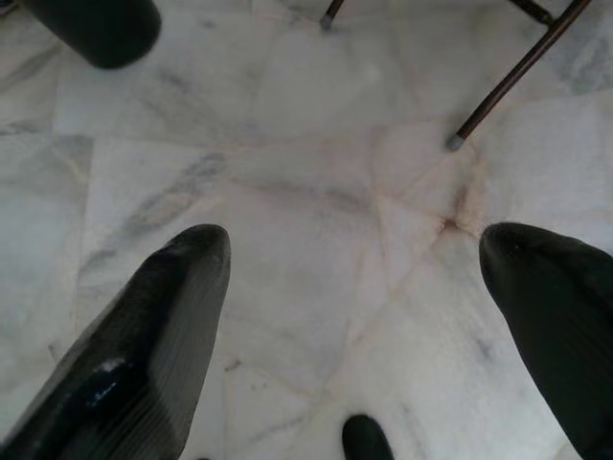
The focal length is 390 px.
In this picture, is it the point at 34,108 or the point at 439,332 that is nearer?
the point at 439,332

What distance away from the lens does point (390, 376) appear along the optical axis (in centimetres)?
64.7

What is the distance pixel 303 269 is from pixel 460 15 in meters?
0.656

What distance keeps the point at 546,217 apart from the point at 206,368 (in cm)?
74.2

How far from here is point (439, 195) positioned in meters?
0.720

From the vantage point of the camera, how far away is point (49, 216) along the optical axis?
0.863 meters

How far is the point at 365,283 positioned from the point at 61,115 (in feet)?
2.681

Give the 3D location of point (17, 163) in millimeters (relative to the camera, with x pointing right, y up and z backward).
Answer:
(-677, 146, -911)

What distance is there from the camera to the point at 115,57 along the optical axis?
0.906 meters

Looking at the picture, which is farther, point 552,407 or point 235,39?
point 235,39

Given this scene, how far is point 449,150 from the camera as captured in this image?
749mm

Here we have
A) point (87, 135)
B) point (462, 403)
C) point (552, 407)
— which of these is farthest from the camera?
point (87, 135)

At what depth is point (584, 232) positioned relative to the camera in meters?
0.659

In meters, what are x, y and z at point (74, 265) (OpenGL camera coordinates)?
(-0.493, -0.087, -0.825)

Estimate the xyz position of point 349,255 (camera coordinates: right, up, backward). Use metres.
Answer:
(0.082, -0.056, -0.714)

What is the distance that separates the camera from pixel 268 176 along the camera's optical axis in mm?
806

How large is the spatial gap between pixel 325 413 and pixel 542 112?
68.8 centimetres

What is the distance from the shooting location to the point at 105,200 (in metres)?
0.848

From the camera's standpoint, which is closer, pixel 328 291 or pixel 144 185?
pixel 328 291

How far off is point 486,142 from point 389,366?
457mm

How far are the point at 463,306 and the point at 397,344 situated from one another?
129 mm

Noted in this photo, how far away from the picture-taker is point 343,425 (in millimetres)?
639

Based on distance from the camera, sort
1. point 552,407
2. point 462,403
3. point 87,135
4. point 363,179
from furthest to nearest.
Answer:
point 87,135 → point 363,179 → point 462,403 → point 552,407
